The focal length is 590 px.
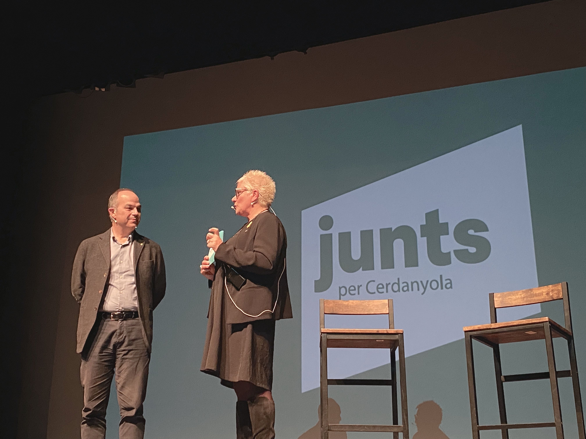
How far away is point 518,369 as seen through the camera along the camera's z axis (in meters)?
3.37

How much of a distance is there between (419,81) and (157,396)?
2.80 m

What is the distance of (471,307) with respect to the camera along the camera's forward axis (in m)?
3.52

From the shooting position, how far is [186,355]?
4.06 meters

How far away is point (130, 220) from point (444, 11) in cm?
248

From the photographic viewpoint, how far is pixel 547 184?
3545 mm

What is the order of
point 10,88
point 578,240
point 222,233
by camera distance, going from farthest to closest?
point 10,88 > point 578,240 > point 222,233

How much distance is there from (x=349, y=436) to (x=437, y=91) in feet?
7.53

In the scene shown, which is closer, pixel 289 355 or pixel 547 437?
pixel 547 437

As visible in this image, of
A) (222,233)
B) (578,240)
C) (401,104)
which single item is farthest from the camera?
(401,104)

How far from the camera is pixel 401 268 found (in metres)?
3.76

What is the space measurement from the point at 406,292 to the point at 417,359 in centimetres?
41

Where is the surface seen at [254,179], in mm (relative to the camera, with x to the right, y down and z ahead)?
(-180, -187, 2742)

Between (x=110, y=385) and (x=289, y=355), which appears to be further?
(x=289, y=355)

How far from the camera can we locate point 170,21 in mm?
4188

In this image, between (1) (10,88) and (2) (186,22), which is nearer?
(2) (186,22)

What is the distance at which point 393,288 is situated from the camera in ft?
12.3

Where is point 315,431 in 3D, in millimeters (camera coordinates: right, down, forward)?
(140, 1306, 3635)

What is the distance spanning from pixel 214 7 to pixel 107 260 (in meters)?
2.06

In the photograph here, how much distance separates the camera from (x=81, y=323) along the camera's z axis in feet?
9.09

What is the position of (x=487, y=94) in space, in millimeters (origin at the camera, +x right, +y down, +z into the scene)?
(1256, -808, 3824)

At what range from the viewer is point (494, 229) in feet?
11.7

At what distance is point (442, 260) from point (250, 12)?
2103mm
